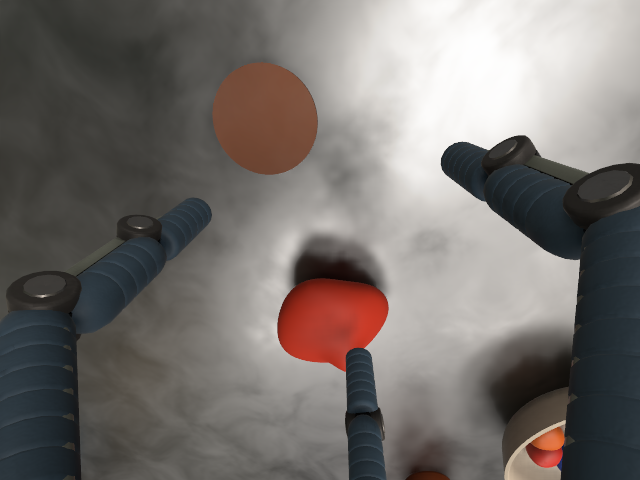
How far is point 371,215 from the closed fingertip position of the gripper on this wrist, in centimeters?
7.9

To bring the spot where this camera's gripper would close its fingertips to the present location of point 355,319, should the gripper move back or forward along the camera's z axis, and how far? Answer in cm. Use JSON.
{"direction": "forward", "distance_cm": 5.0}

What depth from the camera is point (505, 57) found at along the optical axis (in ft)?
0.617

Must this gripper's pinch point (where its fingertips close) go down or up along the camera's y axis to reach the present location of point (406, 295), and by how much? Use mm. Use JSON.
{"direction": "down", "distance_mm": 39}

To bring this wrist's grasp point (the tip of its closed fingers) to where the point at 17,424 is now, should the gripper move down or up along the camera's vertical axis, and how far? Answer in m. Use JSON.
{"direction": "down", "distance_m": 0.026}

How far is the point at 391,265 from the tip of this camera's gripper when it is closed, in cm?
10.0

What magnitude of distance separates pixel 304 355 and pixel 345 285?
6.2 centimetres

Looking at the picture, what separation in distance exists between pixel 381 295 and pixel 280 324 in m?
0.076

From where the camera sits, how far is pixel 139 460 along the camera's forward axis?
39.2 cm

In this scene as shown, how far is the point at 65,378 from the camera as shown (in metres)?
0.068

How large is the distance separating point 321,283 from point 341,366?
5.9cm

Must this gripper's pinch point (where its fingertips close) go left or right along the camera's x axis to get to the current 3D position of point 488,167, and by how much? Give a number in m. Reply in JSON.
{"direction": "right", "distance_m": 0.045}

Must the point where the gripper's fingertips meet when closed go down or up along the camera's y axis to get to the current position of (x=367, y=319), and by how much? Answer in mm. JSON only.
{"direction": "down", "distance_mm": 48}

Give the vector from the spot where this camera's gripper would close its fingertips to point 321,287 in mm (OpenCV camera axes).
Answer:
(-7, 25, 51)

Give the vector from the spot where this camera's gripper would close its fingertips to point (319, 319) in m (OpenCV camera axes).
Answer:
(-0.008, 0.046, 0.047)

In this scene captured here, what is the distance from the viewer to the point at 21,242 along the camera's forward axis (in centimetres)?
26.4

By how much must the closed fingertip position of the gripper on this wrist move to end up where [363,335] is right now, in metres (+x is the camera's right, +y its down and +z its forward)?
(0.023, 0.060, 0.061)

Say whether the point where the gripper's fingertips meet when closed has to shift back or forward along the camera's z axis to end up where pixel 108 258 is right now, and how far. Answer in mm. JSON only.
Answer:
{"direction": "back", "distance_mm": 66}

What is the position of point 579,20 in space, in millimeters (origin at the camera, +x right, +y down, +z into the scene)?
(143, -121, 179)

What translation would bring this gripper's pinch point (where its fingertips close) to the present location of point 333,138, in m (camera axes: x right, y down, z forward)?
(0.001, -0.074, 0.047)
